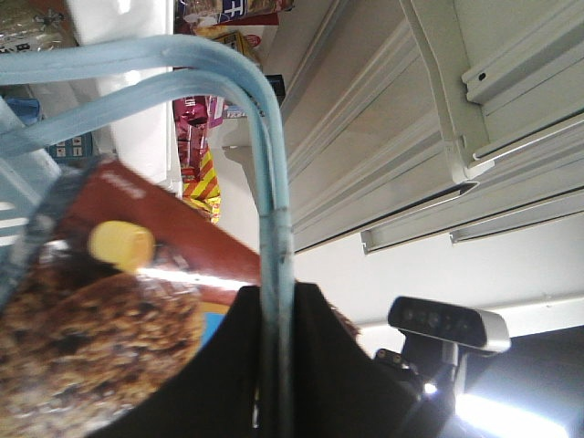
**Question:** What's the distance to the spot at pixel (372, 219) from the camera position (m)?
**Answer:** 0.658 metres.

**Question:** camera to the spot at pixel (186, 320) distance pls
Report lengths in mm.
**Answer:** 170 millimetres.

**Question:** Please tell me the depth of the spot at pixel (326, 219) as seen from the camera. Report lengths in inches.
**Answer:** 34.9 inches.

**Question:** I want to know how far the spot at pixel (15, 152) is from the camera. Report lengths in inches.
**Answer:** 7.2 inches.

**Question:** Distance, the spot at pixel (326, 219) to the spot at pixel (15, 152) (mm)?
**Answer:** 733 millimetres.

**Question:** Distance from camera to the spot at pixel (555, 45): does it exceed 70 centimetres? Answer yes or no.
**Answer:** No.

